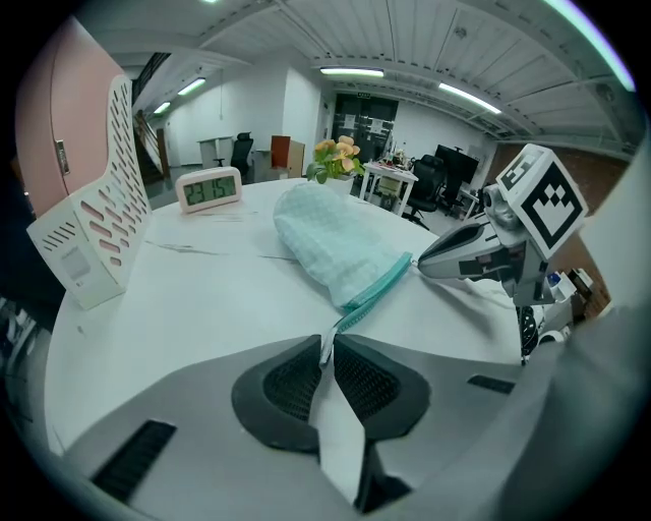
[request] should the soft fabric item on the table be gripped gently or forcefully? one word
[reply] Gently
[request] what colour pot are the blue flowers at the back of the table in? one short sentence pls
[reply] The flowers are yellow-orange, not blue, and their pot is white.
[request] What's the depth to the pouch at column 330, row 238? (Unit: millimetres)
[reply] 181mm
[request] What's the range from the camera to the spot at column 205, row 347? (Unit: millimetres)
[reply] 94mm
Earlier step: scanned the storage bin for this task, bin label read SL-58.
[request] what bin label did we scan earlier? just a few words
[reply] Bin label SL-58
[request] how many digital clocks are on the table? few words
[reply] Just one
